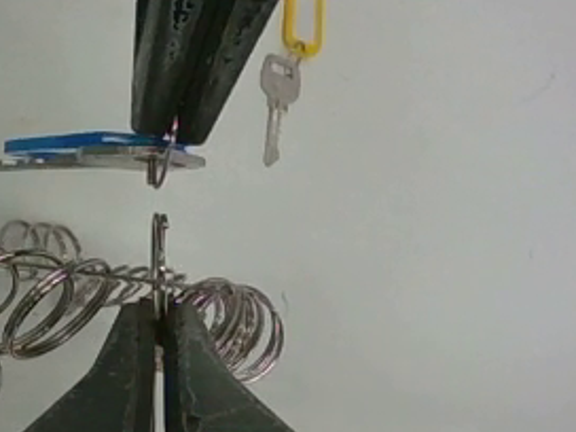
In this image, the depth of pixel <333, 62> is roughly 42.9 cm.
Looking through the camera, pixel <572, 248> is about 62.7 cm away.
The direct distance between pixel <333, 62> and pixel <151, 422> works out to 35.0 cm.
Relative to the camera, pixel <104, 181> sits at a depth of 32.0 cm.
